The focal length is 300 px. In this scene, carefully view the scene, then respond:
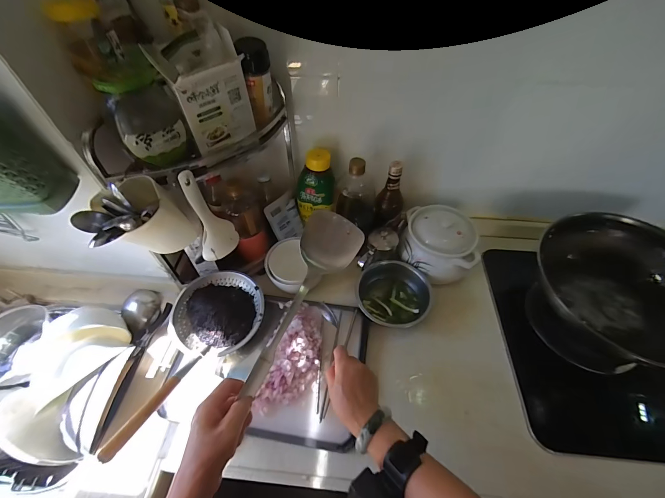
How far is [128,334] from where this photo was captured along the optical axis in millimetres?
654

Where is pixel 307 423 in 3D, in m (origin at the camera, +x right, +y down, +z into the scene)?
(-0.044, 0.305, 0.531)

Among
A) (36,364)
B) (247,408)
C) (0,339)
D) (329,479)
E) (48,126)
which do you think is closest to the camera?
(247,408)

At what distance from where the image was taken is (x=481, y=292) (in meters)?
0.714

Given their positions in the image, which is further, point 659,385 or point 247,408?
point 659,385

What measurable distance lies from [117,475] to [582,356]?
0.874 m

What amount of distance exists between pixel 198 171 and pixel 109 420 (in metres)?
0.470

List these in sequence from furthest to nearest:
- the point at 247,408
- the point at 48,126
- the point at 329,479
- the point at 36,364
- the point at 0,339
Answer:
the point at 0,339
the point at 36,364
the point at 329,479
the point at 48,126
the point at 247,408

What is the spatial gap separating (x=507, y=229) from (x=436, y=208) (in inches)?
8.49

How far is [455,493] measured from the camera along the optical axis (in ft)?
1.095

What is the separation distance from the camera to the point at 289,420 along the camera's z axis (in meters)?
0.534

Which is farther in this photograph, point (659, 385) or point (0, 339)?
point (0, 339)

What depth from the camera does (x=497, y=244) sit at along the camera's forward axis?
77.8 cm

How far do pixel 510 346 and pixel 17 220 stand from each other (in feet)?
3.173

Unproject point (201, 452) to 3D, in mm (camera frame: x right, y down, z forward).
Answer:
(-137, 213, 317)

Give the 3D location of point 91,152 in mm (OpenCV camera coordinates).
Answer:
(-336, -135, 422)

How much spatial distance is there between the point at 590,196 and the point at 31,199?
1.250 meters

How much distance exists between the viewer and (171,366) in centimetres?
59.3

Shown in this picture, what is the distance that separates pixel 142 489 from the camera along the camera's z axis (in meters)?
0.483

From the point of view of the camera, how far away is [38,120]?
40.3cm

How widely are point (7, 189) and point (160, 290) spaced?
36.2 centimetres

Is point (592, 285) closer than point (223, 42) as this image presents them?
No

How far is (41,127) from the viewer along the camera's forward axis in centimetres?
40.8
